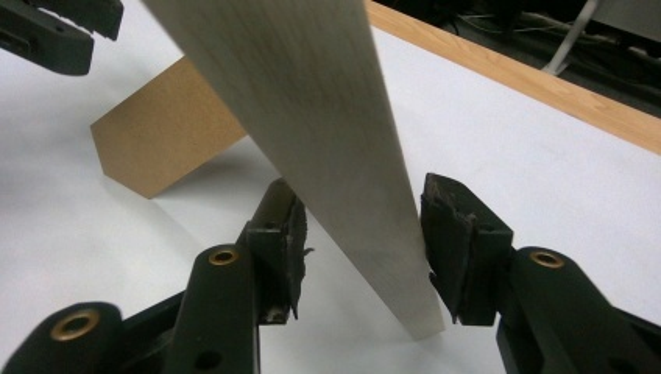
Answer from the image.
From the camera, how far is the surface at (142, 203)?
about 9.3 inches
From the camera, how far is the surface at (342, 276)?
about 8.2 inches
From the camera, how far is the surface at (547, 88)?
about 15.0 inches
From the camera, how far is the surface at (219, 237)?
about 8.8 inches
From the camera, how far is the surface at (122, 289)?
about 7.8 inches
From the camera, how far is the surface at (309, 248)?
about 8.6 inches
